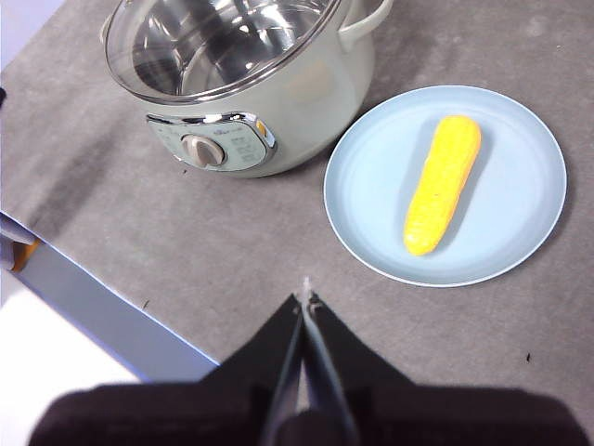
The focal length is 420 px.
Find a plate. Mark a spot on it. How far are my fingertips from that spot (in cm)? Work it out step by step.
Where the fingertips would meet: at (304, 302), depth ≈ 13.4 cm
Plate: at (515, 186), depth ≈ 36.2 cm
Ahead = object depth - fingertip depth = 36.2 - 13.4 = 22.8 cm
Right of the fingertips ≈ 18.2 cm
Down from the fingertips ≈ -5.6 cm
Distance = √(ahead² + right² + down²) = √(22.8² + 18.2² + (-5.6)²) = 29.7 cm
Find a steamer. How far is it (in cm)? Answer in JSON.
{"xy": [250, 83], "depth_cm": 32.6}
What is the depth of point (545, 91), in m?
0.397
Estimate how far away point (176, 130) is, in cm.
36.9
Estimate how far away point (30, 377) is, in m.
0.444
